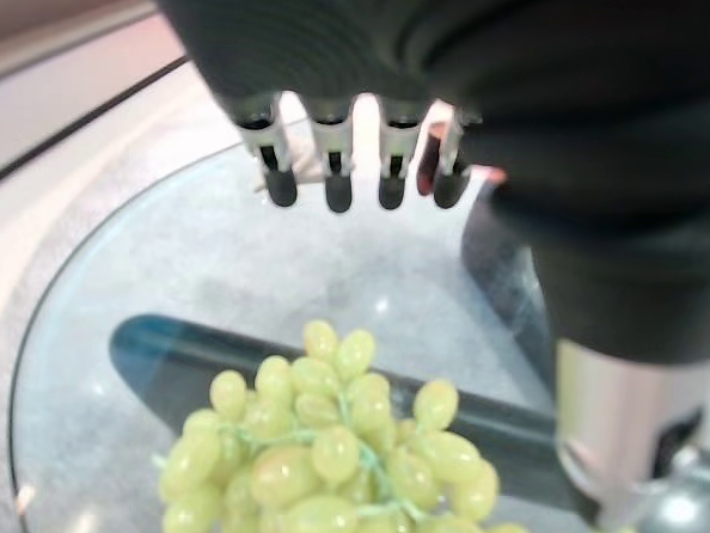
Along the viewing direction, how far away is the point at (x=393, y=503)?

About 16.0 cm.

Relative to the camera, is the point at (x=387, y=25) farther off than the point at (x=607, y=375)? Return a boolean.

false

Distance of the point at (x=538, y=236) from the lens?

Estimated at 6.6 cm.

Which is nearer to us in this shot, the point at (x=561, y=216) or the point at (x=226, y=488)?

Pretty sure it's the point at (x=561, y=216).

How far does the point at (x=593, y=451) lie from the point of view of this shot?

Estimated at 10.0 cm.

